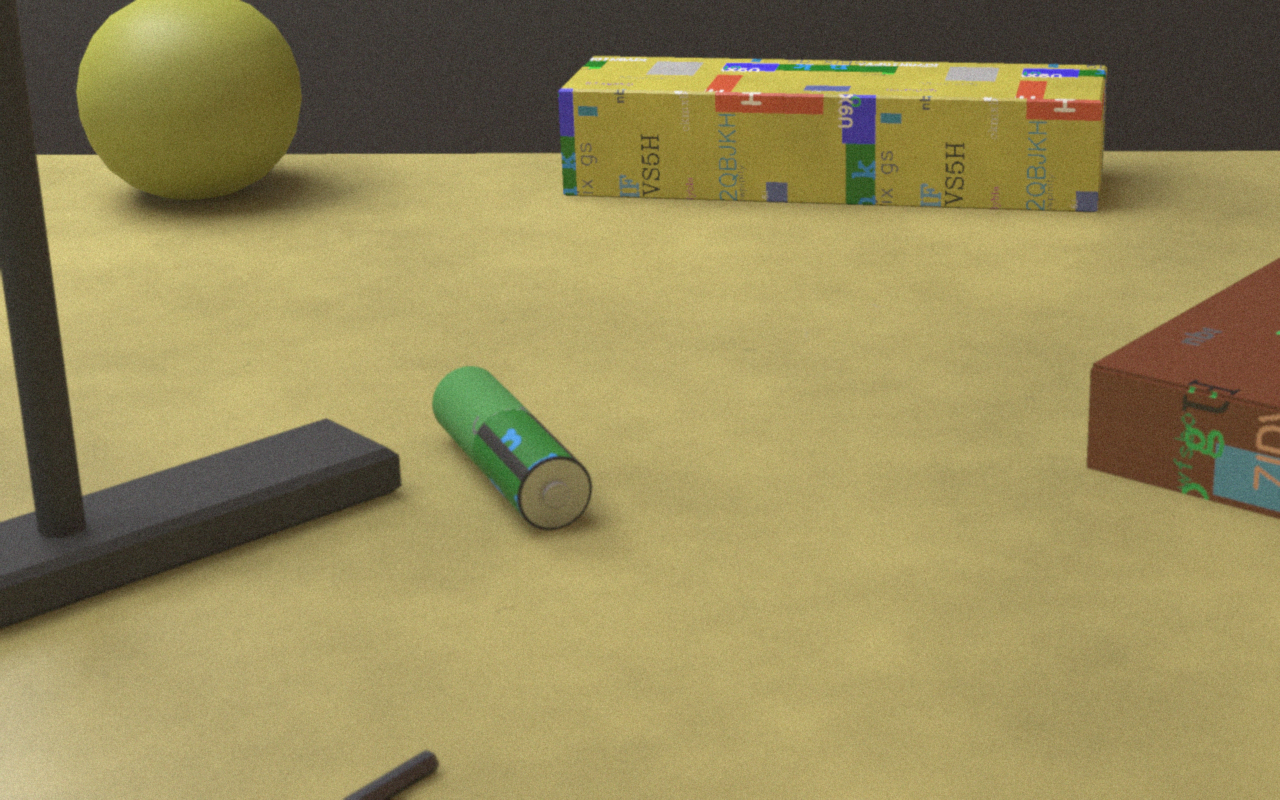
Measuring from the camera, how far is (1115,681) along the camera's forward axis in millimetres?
453

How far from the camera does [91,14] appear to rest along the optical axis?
101.9cm

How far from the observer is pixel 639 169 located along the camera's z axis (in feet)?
2.517

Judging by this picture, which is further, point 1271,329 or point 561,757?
point 1271,329

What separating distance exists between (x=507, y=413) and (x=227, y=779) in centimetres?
14.2

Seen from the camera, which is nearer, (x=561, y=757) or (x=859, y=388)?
(x=561, y=757)

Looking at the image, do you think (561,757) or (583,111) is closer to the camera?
(561,757)

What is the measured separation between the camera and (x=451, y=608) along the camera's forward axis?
492 millimetres

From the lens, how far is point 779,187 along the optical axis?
759mm

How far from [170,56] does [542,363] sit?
0.200 m

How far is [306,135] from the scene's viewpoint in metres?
1.029

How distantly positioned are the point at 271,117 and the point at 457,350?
6.45 inches

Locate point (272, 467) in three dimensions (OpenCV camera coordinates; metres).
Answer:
(-0.086, 0.016, 0.537)

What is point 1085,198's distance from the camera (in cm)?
73.8

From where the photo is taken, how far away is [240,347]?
0.649 m

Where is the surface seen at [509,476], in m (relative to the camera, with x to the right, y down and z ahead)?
(-0.030, 0.017, 0.526)

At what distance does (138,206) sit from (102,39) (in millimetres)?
58
